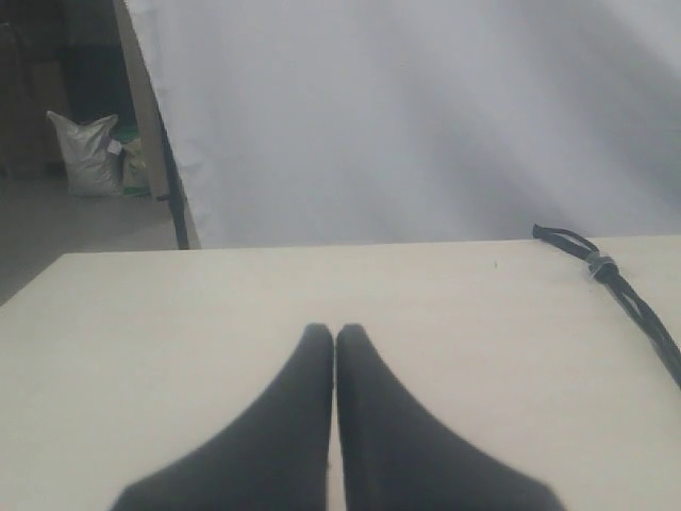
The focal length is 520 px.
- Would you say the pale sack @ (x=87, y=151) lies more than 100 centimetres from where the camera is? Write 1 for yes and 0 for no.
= 1
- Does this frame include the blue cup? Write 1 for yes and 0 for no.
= 0
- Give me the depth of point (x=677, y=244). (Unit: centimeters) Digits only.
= 69.0
